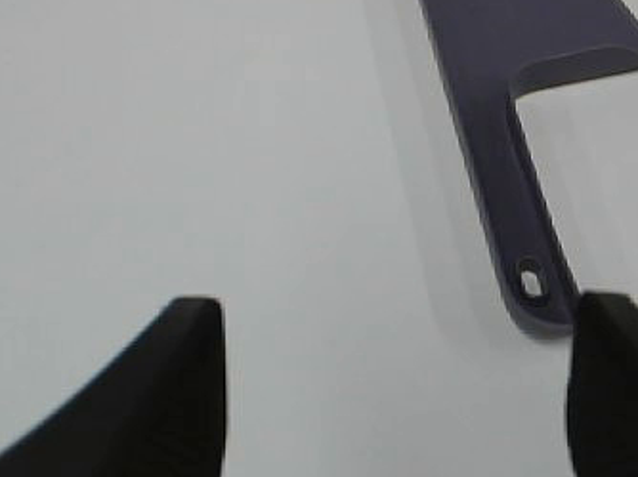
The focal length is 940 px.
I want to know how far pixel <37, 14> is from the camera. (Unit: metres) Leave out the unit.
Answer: 0.572
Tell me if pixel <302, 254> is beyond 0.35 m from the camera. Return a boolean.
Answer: true
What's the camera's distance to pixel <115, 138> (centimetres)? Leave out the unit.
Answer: 50.5
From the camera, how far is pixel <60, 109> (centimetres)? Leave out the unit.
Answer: 52.3
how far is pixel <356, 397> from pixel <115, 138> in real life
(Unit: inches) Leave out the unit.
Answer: 7.9
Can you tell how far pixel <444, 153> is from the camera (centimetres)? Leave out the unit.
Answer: 46.4
